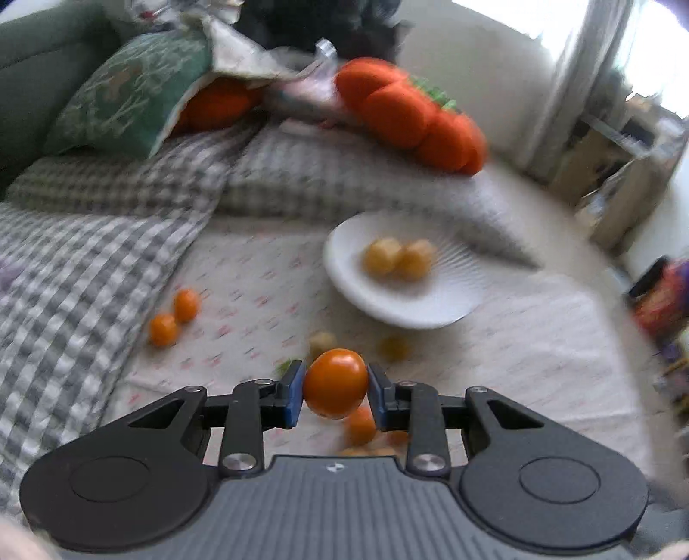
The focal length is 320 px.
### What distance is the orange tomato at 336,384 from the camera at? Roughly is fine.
about 5 in

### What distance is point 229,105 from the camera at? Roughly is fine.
about 21 in

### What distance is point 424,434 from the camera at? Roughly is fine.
about 3 in

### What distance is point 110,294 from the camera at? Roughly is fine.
about 12 in

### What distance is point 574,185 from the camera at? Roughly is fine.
about 73 in

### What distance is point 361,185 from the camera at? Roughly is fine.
about 20 in

